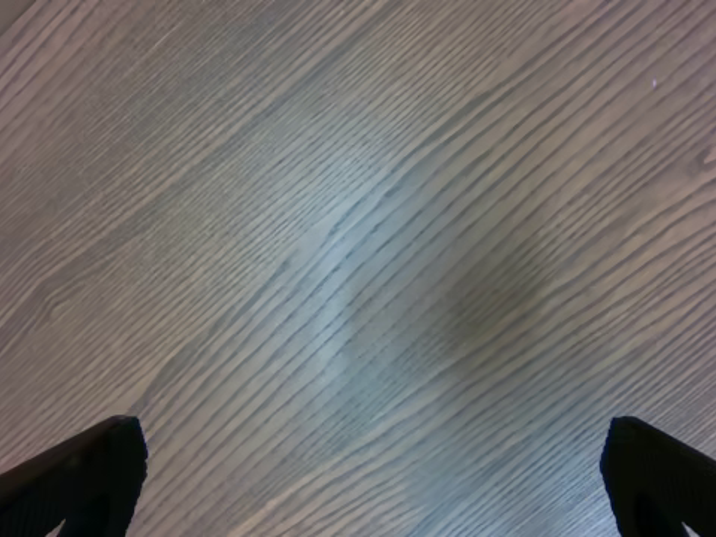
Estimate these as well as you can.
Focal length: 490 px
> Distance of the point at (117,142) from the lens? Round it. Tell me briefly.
Roughly 13 inches.
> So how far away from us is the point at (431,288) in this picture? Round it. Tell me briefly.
About 12 inches from the camera.
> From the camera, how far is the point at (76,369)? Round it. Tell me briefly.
The point at (76,369) sits about 14 inches away.
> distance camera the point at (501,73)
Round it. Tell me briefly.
The point at (501,73) sits about 12 inches away.
